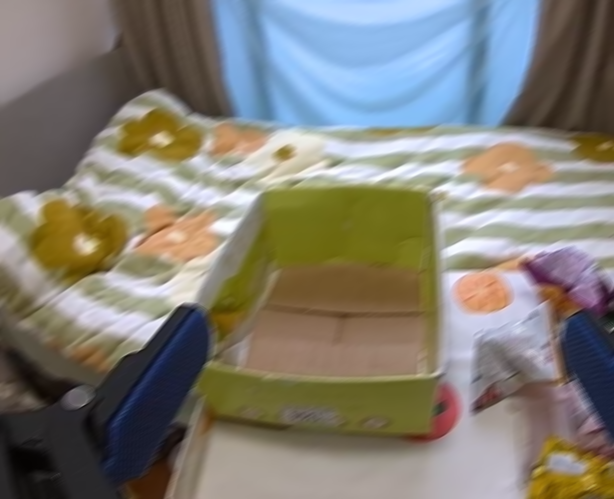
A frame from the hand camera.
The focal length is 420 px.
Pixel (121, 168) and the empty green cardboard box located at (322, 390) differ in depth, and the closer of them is the empty green cardboard box located at (322, 390).
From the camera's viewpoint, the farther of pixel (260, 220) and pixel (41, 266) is pixel (41, 266).
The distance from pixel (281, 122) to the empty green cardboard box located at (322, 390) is 158 centimeters.
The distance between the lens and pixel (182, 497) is 36 centimeters.
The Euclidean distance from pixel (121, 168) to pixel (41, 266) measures 43 centimeters.
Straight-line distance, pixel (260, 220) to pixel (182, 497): 38 centimeters.
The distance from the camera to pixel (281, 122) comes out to 177 centimeters.
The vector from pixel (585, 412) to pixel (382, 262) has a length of 35 centimeters.
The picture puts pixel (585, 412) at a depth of 31 centimeters.
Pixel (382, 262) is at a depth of 60 centimeters.
